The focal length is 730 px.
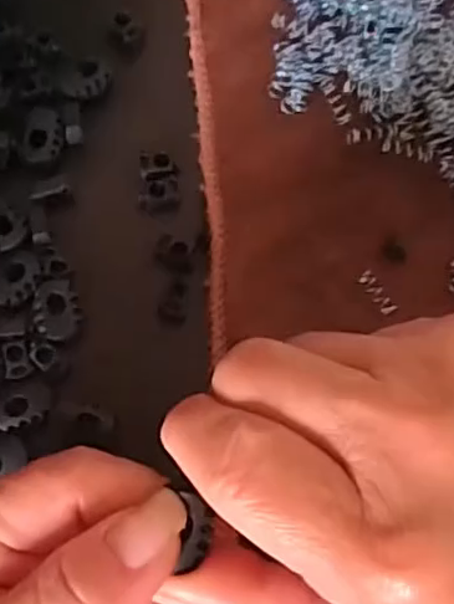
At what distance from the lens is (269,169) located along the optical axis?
27.7 cm

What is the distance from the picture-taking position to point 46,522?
6.91 inches

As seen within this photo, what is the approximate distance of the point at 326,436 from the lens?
0.508 ft

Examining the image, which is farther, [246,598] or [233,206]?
[233,206]

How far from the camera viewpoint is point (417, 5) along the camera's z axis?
0.289 metres

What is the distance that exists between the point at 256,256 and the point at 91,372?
0.074 meters

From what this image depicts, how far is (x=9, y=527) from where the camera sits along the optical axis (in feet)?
0.573

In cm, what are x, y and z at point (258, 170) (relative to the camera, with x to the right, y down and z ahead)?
(1.1, -4.9, 27.7)

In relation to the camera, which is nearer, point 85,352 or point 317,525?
point 317,525

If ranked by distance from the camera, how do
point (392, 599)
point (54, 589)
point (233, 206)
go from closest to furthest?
point (392, 599)
point (54, 589)
point (233, 206)

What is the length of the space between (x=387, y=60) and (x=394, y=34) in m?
0.011

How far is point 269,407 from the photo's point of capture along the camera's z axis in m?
0.161

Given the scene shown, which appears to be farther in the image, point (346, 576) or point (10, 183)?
point (10, 183)

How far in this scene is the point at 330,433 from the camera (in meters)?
0.155

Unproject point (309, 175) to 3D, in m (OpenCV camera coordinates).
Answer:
(0.031, -0.047, 0.279)

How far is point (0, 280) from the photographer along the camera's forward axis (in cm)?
25.3

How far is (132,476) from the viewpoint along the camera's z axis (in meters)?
0.184

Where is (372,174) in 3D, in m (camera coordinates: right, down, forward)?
(0.055, -0.048, 0.281)

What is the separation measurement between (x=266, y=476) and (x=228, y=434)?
13 millimetres

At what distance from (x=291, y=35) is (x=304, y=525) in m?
0.205

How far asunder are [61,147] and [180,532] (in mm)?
156

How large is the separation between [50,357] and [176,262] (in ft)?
0.188

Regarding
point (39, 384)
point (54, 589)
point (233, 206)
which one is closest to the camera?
point (54, 589)
